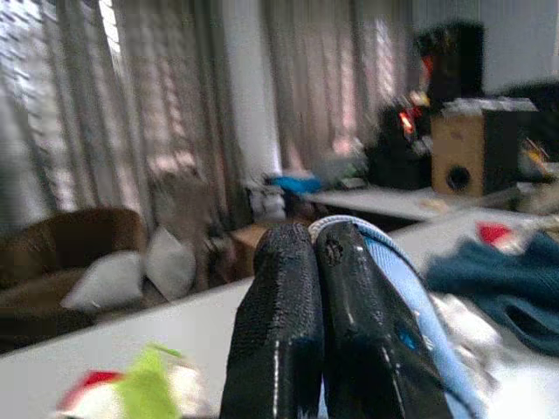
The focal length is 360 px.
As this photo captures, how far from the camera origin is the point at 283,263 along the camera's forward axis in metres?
0.072

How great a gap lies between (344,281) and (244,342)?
0.072 ft

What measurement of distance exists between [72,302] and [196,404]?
2.629 ft

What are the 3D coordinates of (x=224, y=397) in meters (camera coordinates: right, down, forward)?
(-0.009, 0.031, 0.057)

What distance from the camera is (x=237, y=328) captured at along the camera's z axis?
0.065 meters

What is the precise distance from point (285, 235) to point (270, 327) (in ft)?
0.089

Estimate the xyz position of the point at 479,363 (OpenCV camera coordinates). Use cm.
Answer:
(23.3, 18.3, 41.8)

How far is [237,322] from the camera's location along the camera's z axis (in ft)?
0.217

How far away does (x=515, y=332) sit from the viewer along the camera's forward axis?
477 mm

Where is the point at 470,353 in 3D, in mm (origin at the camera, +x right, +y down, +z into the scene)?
(220, 171, 416)

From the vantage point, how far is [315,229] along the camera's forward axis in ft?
0.298

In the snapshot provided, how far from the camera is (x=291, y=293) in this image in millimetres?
64

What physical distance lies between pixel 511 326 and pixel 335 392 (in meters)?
0.529

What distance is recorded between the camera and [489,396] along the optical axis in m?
0.406

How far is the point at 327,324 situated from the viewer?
65 millimetres

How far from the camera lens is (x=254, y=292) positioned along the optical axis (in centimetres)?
6.9
